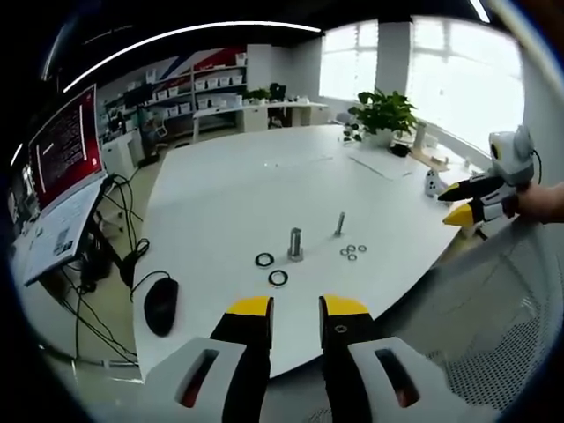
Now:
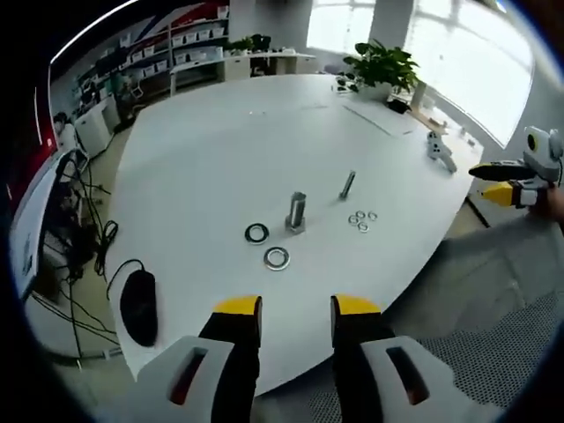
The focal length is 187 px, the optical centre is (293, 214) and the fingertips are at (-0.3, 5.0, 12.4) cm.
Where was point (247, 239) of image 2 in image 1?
[256, 264]
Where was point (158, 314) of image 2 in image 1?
[178, 311]
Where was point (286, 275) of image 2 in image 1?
[286, 291]
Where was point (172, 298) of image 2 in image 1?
[191, 302]
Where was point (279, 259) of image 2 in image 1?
[280, 279]
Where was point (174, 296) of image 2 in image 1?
[194, 301]
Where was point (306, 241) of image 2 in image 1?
[304, 267]
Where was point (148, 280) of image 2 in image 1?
[173, 285]
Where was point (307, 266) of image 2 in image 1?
[304, 285]
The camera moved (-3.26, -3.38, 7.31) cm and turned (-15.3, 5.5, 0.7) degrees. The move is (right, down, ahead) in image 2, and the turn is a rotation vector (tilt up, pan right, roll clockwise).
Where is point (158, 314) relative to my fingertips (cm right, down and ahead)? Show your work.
In image 1: (178, 311)
Lens distortion: large, but it has little effect on this depth
Corrected for the turn = (178, 311) rotated by (15.3, -5.5, -0.7) degrees = (166, 259)
Disparity in y = 259 - 314 = -55 px
Pixels from centre = 259 - 214 = 45 px
Depth = (focal length · move down - pixels from centre · move ahead) / disparity = (187 · (-3.38) - 45 · 7.31) / (-55) = (-632.06 - 328.95) / (-55) = -961.01 / (-55) = 17.5 cm
Right of the camera ≈ -18.4 cm
Down from the camera ≈ 13.5 cm
Offset = (right, down, depth) - fingertips = (-18.4, 13.5, 17.5) - (-0.3, 5.0, 12.4) = (-18.1, 8.5, 5.1) cm
Would closing now pinch that exact spot? no
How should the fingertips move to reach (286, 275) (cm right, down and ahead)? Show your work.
In image 1: (286, 291)
Lens distortion: too large to triangulate
Depth by eye ≈ 24.3 cm
Right of the camera ≈ -0.9 cm
Down from the camera ≈ 8.3 cm
Offset = (right, down, depth) - fingertips = (-0.9, 8.3, 24.3) - (-0.3, 5.0, 12.4) = (-0.6, 3.3, 11.9) cm
Would closing now pinch that exact spot? no
